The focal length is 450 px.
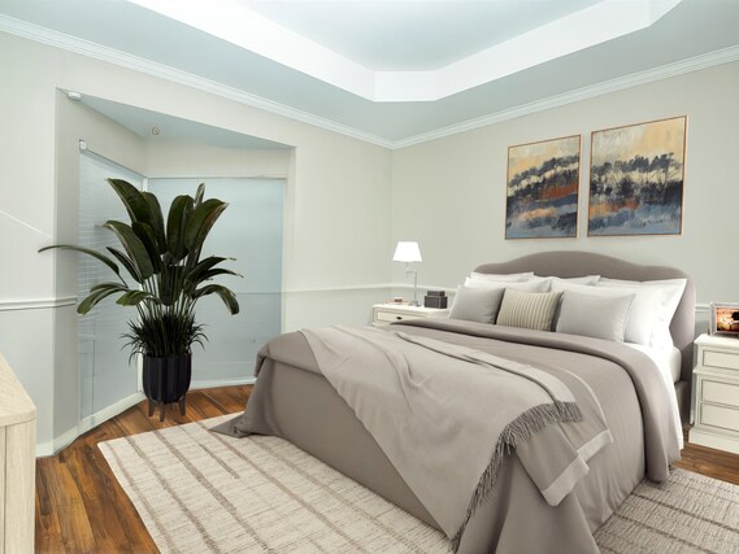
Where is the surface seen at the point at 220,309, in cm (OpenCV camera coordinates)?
(-147, 32, 445)

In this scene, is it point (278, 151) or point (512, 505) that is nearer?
point (512, 505)

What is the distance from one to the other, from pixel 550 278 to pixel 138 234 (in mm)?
3074

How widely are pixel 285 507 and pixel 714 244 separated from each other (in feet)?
10.7

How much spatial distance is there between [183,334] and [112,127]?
5.78 ft

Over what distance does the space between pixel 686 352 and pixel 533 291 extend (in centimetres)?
110

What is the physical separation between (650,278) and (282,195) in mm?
3366

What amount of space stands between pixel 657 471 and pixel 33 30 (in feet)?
14.3

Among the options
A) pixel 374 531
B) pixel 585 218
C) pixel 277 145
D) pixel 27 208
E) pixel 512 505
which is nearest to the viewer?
pixel 512 505

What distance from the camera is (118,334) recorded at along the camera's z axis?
3755 millimetres

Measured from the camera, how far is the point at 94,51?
311 centimetres

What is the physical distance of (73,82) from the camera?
3.03 meters

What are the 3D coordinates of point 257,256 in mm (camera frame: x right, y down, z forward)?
(-1130, -212, 4564)

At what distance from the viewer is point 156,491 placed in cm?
227

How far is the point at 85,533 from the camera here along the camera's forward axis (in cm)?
196

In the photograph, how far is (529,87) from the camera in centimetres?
369

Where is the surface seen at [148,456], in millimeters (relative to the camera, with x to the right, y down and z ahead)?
(-1302, 1058, 2678)

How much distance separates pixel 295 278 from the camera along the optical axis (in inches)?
177

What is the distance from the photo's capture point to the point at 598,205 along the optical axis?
3629 mm

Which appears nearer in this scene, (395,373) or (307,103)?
(395,373)

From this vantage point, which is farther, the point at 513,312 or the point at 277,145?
the point at 277,145

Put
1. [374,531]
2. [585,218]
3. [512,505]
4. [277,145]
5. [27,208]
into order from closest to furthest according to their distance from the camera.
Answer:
[512,505] < [374,531] < [27,208] < [585,218] < [277,145]

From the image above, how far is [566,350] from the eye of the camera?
8.05ft
